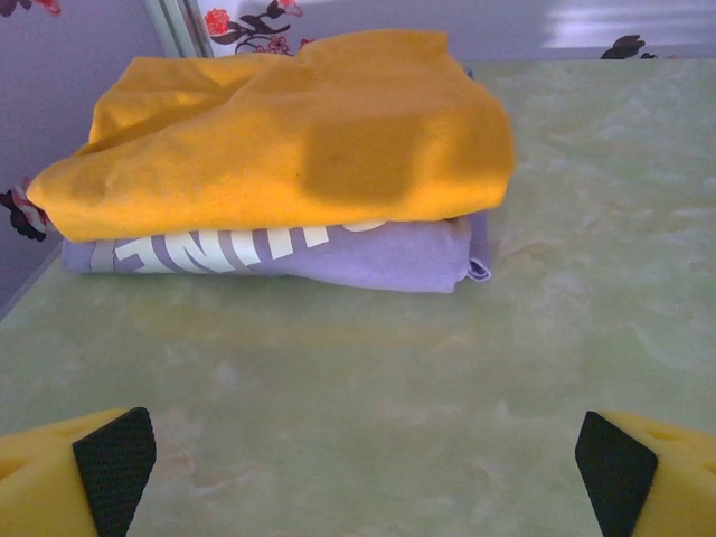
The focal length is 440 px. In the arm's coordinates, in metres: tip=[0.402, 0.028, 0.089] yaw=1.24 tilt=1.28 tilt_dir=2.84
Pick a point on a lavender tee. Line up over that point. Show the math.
Lavender tee: pixel (336, 252)
Going straight down, the gripper lands at: (382, 509)
Error right in the picture ≈ -0.017 m
Error up in the picture ≈ 0.096 m
Picture right, in the arm's axes = (cos(yaw), sin(yaw)) = (cos(1.24), sin(1.24)) = (0.325, 0.946)
Picture up, in the arm's axes = (-sin(yaw), cos(yaw)) = (-0.946, 0.325)
Move = error right × picture right + error up × picture up = -0.017 × (0.325, 0.946) + 0.096 × (-0.946, 0.325) = (-0.096, 0.015) m
Target = tip + move = (0.402, 0.028) + (-0.096, 0.015) = (0.306, 0.043) m
Distance to move = √((-0.096)² + 0.015²) = 0.097 m
Already lined up (within 0.02 m)? 0.097 ≥ 0.02, so no
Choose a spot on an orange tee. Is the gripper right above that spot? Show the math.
Orange tee: pixel (291, 145)
Going straight down, the gripper lands at: (382, 509)
Error right in the picture ≈ -0.030 m
Error up in the picture ≈ 0.113 m
Picture right, in the arm's axes = (cos(yaw), sin(yaw)) = (cos(1.24), sin(1.24)) = (0.325, 0.946)
Picture up, in the arm's axes = (-sin(yaw), cos(yaw)) = (-0.946, 0.325)
Move = error right × picture right + error up × picture up = -0.030 × (0.325, 0.946) + 0.113 × (-0.946, 0.325) = (-0.117, 0.008) m
Target = tip + move = (0.402, 0.028) + (-0.117, 0.008) = (0.285, 0.036) m
Distance to move = √((-0.117)² + 0.008²) = 0.117 m
Lined up (within 0.02 m)? 0.117 ≥ 0.02, so no
